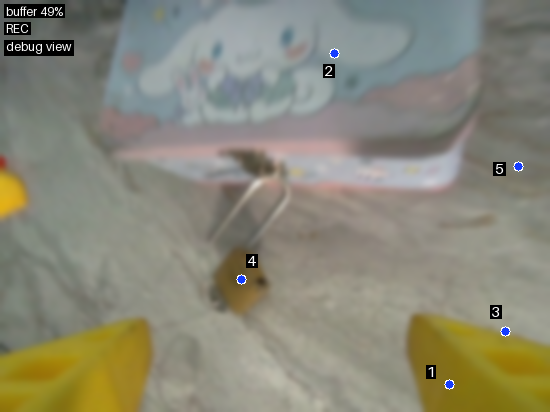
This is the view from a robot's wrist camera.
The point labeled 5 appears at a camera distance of 6 inches.
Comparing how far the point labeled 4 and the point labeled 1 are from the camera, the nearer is the point labeled 1.
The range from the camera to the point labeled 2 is 5 inches.
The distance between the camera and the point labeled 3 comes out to 6 inches.
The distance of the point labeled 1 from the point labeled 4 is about 5 inches.
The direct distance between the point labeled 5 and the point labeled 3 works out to 3 inches.
